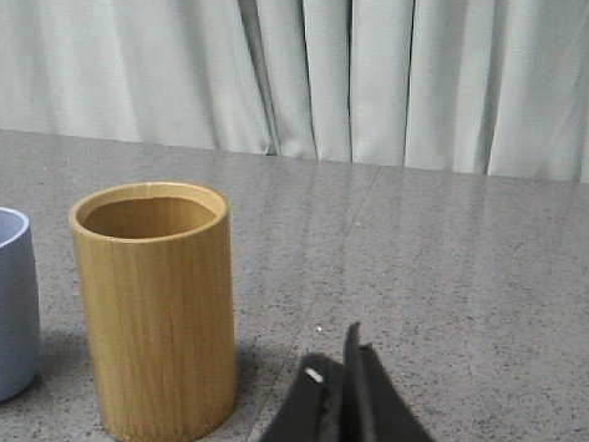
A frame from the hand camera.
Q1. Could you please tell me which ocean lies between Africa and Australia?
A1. The Indian Ocean lies between Africa and Australia.

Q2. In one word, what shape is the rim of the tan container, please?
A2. Round

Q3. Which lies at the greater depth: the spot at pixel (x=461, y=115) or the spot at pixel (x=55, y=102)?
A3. The spot at pixel (x=55, y=102)

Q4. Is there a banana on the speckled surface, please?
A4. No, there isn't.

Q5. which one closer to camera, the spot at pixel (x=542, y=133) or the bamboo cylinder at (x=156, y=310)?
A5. The bamboo cylinder at (x=156, y=310)

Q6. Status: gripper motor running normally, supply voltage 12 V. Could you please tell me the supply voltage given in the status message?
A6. The supply voltage is 12 V.

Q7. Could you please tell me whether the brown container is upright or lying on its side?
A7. The brown container is standing upright.

